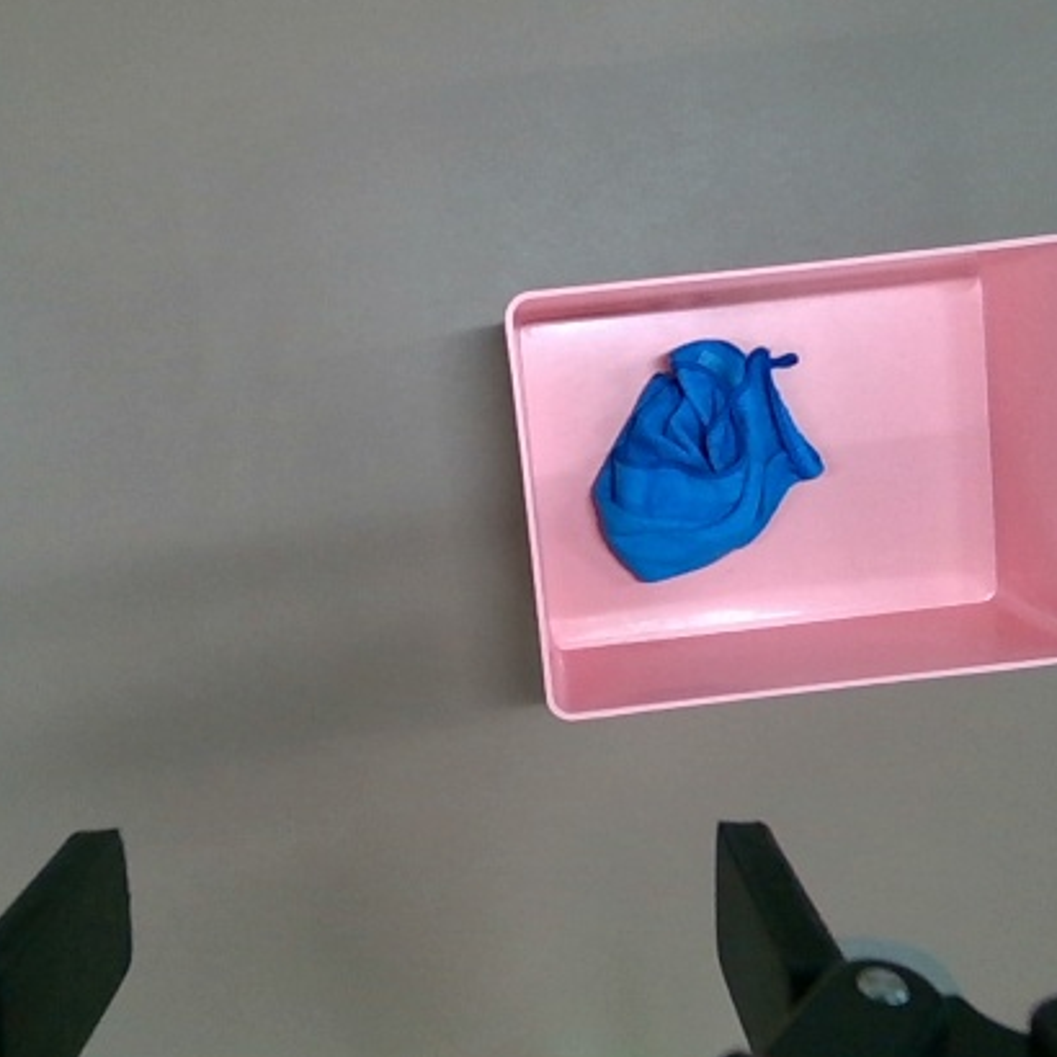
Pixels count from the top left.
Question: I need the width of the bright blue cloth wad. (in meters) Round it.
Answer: 0.14

